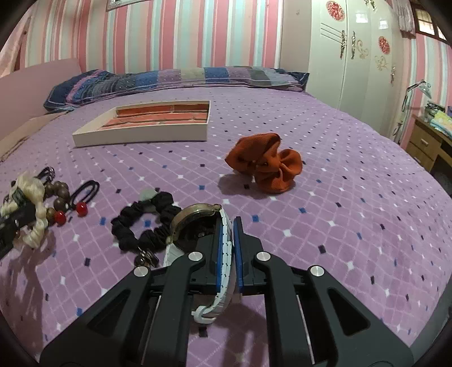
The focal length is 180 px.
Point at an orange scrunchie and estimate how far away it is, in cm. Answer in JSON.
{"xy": [254, 154], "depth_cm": 17.3}
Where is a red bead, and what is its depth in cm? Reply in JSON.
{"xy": [82, 209], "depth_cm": 14.2}
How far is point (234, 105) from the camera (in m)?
0.577
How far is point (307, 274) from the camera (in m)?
0.061
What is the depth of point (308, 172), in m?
0.235
